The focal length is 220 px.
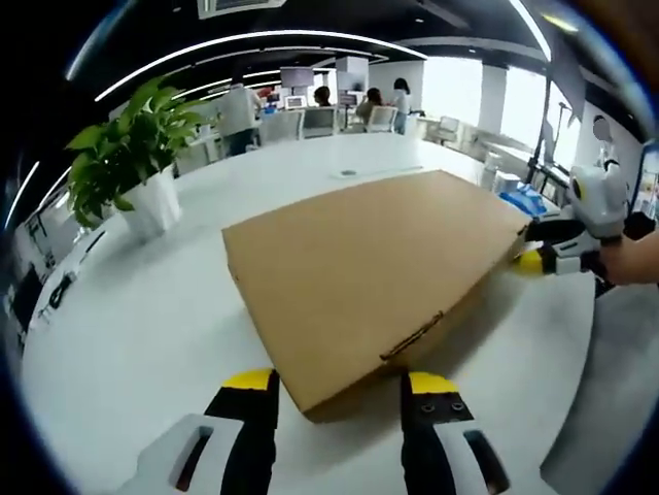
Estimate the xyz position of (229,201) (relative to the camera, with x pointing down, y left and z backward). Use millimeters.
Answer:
(-154, 247, -421)

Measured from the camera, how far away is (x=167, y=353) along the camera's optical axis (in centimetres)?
17.1

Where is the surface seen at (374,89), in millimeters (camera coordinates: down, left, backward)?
(-2419, -449, -2127)

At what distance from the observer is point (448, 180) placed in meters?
0.231

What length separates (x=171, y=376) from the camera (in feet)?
0.500

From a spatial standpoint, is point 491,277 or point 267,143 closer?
point 491,277

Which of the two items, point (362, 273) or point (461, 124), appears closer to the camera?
point (362, 273)

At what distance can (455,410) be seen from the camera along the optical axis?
66 millimetres

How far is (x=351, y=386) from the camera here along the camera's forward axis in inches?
3.41

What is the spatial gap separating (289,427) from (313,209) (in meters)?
0.172

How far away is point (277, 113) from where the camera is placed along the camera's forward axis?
1.599 m

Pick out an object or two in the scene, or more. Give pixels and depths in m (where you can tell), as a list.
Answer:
- potted plant (129, 160)
- brown cardboard shoe box (371, 263): 0.121 m
- white table (134, 309)

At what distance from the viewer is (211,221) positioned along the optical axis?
0.363 m

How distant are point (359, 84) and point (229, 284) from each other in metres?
3.982

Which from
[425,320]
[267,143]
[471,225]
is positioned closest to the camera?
[425,320]

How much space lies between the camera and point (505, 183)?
15.78 inches

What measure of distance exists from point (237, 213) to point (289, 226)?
0.289m

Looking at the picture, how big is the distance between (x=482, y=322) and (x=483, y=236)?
0.331 feet
